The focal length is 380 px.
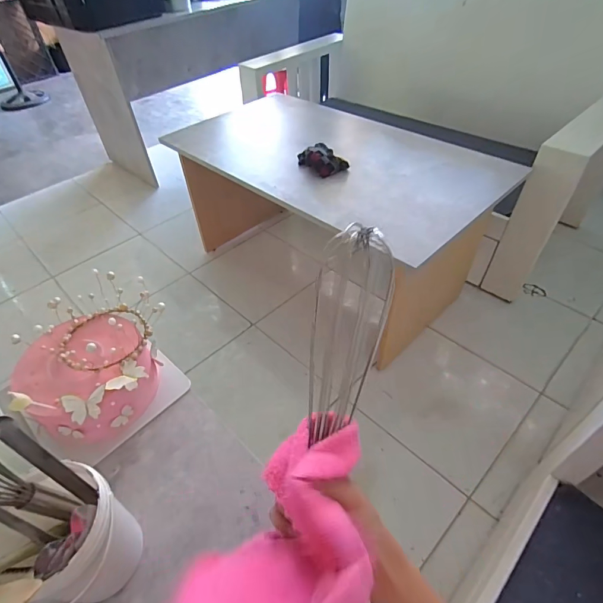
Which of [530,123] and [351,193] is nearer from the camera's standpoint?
[351,193]

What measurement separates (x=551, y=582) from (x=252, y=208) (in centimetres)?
135.1

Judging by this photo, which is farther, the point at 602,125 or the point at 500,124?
the point at 500,124

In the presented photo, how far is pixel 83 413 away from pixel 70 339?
13.0 centimetres

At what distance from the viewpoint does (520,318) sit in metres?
1.331

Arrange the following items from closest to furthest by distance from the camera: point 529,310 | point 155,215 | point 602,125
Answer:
point 602,125
point 529,310
point 155,215

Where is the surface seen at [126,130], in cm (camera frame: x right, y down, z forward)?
(-83.5, -80.5, 181.8)

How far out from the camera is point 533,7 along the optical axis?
129.8 centimetres

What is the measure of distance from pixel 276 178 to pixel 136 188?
145.7 cm

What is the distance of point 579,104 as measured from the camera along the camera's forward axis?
1308 millimetres

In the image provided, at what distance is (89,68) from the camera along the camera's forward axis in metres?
1.697

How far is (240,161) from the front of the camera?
1134 millimetres

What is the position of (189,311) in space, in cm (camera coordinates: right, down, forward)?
(-41.3, 3.9, 137.5)

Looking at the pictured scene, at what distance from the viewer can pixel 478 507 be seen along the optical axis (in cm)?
88.9

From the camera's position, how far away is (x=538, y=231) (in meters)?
1.169

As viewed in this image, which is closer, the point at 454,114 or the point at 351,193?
the point at 351,193

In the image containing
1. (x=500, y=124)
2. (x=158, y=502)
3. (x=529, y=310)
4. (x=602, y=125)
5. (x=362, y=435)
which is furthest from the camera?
(x=500, y=124)

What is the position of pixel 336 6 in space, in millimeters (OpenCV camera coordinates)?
(168, -1446, 1946)

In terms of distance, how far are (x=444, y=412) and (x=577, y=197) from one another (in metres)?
1.066

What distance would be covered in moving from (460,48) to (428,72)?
15.3 cm

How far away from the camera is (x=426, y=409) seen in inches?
41.34

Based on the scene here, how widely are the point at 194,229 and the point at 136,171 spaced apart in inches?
28.76

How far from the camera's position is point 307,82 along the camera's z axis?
1.906 m
